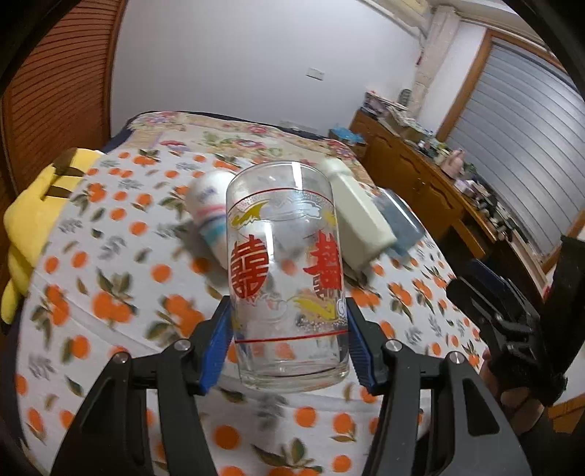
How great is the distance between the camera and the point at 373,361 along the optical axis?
0.227 feet

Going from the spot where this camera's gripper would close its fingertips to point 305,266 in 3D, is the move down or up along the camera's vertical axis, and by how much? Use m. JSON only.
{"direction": "up", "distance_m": 0.026}

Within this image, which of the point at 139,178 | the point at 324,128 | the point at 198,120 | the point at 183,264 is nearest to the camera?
the point at 183,264

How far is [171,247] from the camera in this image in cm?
21.2

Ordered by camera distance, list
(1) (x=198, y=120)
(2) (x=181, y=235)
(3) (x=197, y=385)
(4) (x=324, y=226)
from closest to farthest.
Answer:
(3) (x=197, y=385)
(4) (x=324, y=226)
(2) (x=181, y=235)
(1) (x=198, y=120)

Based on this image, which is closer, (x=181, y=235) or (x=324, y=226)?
(x=324, y=226)

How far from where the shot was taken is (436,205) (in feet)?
4.233

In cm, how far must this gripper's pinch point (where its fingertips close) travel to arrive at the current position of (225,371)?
8.9

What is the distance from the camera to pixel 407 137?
1.541 m

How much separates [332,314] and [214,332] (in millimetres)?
49

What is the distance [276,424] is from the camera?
136 millimetres

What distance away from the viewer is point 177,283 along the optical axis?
0.623ft

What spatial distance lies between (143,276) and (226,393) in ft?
0.422

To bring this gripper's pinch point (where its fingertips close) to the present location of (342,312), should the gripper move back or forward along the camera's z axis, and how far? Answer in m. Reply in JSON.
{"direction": "back", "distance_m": 0.036}

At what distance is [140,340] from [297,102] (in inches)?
88.97

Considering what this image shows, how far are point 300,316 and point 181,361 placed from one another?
0.159ft

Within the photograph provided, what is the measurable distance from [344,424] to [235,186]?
21.0cm

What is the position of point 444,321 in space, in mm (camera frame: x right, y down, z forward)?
(249, 126, 284)

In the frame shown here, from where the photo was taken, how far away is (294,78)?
65.45 inches

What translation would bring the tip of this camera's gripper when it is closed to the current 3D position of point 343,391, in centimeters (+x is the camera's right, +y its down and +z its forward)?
(4.9, 10.3, 4.2)

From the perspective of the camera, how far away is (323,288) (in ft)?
0.294

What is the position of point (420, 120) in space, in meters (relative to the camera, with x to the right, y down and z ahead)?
(1.292, -1.222, 1.714)

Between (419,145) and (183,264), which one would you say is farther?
(419,145)

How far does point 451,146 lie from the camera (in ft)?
4.972

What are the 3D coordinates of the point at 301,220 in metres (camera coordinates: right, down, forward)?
(0.004, -0.010, 0.096)

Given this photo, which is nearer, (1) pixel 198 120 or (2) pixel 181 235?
(2) pixel 181 235

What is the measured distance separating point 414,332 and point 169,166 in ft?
1.403
